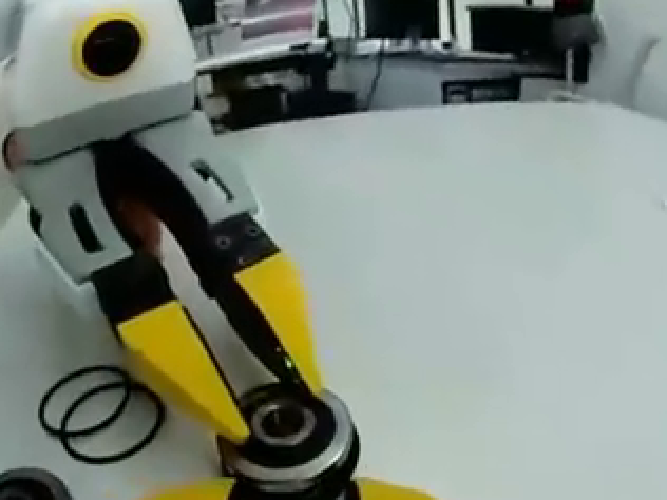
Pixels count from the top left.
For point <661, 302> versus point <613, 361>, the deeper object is point <661, 302>.
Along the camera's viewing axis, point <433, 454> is 136 millimetres out.
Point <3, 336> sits 193 millimetres from the camera.
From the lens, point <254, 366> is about 179 millimetres away.
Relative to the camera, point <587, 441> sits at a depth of 132 millimetres.
